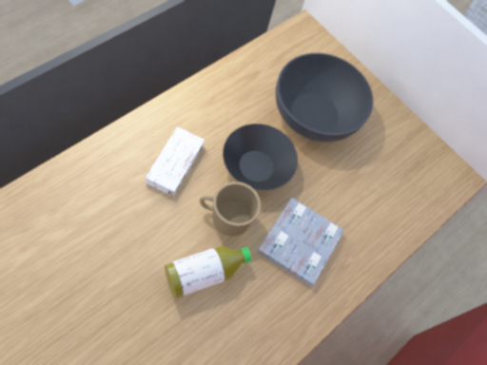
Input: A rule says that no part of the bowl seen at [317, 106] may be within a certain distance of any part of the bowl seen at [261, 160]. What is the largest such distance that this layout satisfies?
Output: 24 millimetres
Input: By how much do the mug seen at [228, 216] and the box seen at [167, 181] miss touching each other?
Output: 58 millimetres
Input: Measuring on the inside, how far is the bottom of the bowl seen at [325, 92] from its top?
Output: 84 millimetres
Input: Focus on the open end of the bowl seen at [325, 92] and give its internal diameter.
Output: 217 millimetres
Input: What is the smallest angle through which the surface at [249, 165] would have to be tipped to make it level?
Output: 0 deg
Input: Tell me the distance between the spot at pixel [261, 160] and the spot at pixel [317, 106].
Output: 214 millimetres
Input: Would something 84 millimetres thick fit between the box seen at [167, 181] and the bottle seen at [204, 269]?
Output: yes
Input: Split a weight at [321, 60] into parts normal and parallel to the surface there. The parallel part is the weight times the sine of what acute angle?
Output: 83 deg
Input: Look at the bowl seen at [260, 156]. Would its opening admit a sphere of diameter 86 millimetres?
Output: yes
